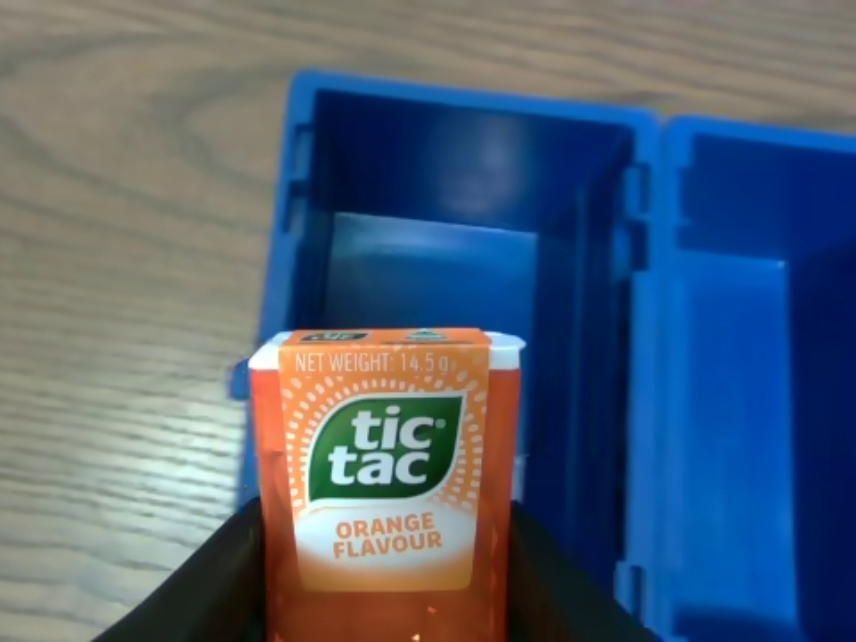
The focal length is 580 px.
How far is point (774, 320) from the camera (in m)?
0.226
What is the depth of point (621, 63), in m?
0.248
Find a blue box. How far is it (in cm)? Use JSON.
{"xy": [710, 259], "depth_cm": 23.0}
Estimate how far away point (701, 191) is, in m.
0.184
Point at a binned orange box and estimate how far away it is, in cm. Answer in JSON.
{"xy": [384, 403], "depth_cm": 7.7}
